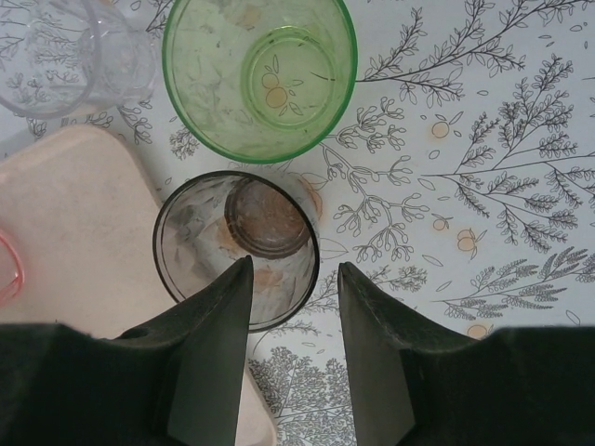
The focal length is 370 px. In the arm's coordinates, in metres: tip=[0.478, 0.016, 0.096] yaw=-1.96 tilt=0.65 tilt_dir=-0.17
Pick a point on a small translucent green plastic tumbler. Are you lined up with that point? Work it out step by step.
Small translucent green plastic tumbler: pixel (258, 72)
Going straight down, the gripper lands at: (318, 222)
Gap right in the image ~ -0.035 m
Gap up in the image ~ 0.087 m
Image right, in the arm's axes = (cos(yaw), sin(yaw)) = (cos(-1.96), sin(-1.96)) = (-0.379, -0.925)
Image up, in the arm's axes = (-sin(yaw), cos(yaw)) = (0.925, -0.379)
Move = gap right * image right + gap up * image up = -0.035 * (-0.379, -0.925) + 0.087 * (0.925, -0.379) = (0.094, -0.001) m
Target = tip + move = (0.478, 0.016) + (0.094, -0.001) = (0.572, 0.015) m
Distance to move = sqrt(0.094**2 + (-0.001)**2) = 0.094 m
Lined up (within 0.02 m)? 0.094 >= 0.02, so no
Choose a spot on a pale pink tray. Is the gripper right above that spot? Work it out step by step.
Pale pink tray: pixel (79, 208)
Going straight down, the gripper lands at: (318, 222)
Gap right in the image ~ -0.160 m
Gap up in the image ~ 0.006 m
Image right, in the arm's axes = (cos(yaw), sin(yaw)) = (cos(-1.96), sin(-1.96)) = (-0.379, -0.925)
Image up, in the arm's axes = (-sin(yaw), cos(yaw)) = (0.925, -0.379)
Move = gap right * image right + gap up * image up = -0.160 * (-0.379, -0.925) + 0.006 * (0.925, -0.379) = (0.066, 0.146) m
Target = tip + move = (0.478, 0.016) + (0.066, 0.146) = (0.544, 0.162) m
Distance to move = sqrt(0.066**2 + 0.146**2) = 0.160 m
Lined up (within 0.02 m)? 0.160 >= 0.02, so no
